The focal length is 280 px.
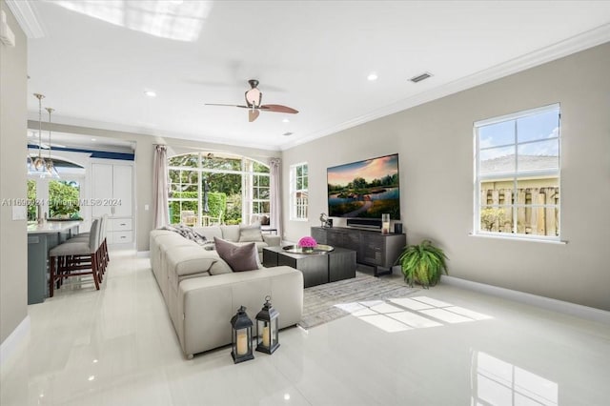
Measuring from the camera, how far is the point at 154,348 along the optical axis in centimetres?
229

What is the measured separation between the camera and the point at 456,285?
3953 mm

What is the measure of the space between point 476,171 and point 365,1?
2.62 m

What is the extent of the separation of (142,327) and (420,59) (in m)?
4.12

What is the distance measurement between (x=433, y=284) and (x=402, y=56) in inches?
119

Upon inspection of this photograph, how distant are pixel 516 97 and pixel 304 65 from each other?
2577 millimetres

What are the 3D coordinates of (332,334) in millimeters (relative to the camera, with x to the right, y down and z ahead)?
(244, 1175, 2521)

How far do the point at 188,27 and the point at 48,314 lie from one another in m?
3.29

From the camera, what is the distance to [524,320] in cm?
279

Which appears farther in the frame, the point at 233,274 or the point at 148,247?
the point at 148,247

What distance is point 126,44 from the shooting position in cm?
295

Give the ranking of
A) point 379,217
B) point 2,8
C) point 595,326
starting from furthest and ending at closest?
point 379,217 → point 595,326 → point 2,8

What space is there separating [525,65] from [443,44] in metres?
1.14

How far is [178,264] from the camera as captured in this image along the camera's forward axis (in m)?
2.34

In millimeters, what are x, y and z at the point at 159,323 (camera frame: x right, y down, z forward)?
(-1429, 1186, 2766)

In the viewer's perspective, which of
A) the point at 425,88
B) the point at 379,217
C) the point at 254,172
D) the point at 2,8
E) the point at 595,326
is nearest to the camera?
the point at 2,8

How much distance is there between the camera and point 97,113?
5234 millimetres

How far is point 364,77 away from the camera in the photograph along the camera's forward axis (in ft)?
12.2

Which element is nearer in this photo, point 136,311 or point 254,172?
point 136,311

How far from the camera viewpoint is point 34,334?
2.49 m

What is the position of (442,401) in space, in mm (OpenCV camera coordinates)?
(810, 1168, 1653)

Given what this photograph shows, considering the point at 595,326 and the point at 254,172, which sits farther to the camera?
the point at 254,172

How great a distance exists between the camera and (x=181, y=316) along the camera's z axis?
2.15m
